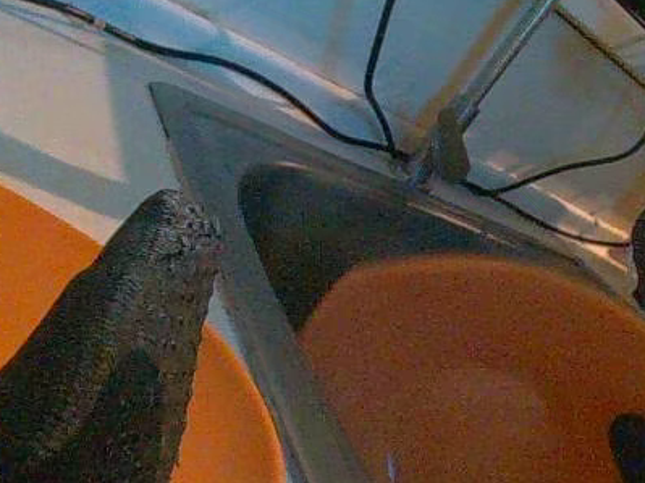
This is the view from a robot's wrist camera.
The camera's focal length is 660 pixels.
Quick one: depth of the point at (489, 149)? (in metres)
0.629 m
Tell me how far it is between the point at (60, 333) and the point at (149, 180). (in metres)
0.249 m
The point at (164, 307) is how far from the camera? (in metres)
0.078 m
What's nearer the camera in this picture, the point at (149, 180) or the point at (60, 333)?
the point at (60, 333)
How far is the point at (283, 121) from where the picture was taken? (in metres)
0.481 m
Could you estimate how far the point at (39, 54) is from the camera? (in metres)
0.336 m
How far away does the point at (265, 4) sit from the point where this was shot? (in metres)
0.468 m
